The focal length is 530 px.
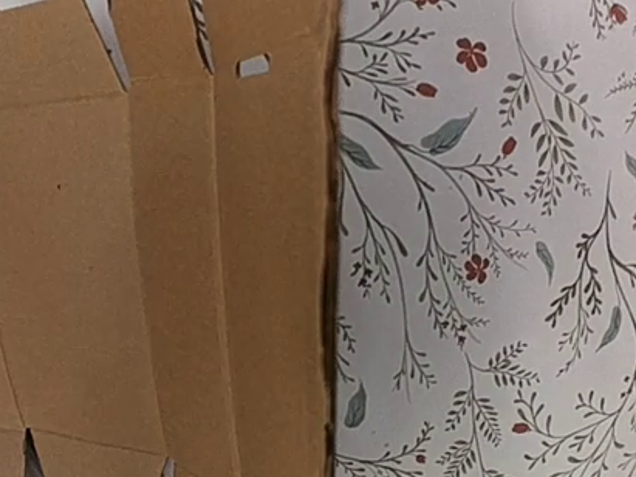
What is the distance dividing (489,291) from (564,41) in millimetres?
135

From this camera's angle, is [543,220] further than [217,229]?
Yes

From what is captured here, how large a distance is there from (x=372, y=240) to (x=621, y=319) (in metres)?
0.156

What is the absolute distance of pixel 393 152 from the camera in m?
0.242

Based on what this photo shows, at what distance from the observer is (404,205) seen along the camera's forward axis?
0.247m

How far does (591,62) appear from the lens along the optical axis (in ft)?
0.786

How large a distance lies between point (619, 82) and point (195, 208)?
224 mm

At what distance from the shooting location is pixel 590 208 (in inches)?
9.98

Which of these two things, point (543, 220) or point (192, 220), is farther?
point (543, 220)

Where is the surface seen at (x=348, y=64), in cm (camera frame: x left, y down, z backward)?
(-1.4, -8.0, -23.4)

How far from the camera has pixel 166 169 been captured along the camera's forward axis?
0.659 ft

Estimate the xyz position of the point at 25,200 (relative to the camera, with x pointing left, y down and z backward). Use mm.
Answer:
(130, -18, -210)

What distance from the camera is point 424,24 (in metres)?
0.232

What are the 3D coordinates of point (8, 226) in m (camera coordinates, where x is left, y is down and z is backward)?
(0.141, -0.006, -0.213)

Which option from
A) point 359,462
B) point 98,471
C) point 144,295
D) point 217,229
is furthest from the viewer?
point 359,462

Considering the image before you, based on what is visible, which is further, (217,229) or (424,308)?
(424,308)

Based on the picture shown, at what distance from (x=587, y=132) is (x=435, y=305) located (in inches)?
4.75

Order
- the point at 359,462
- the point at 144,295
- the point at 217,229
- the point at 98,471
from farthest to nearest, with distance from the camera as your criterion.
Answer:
the point at 359,462 > the point at 98,471 > the point at 144,295 > the point at 217,229

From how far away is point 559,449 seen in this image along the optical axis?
11.04 inches

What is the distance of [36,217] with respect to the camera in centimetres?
21.2

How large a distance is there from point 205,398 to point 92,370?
0.060 metres

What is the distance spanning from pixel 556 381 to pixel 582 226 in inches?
3.49

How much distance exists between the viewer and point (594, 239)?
25.7cm
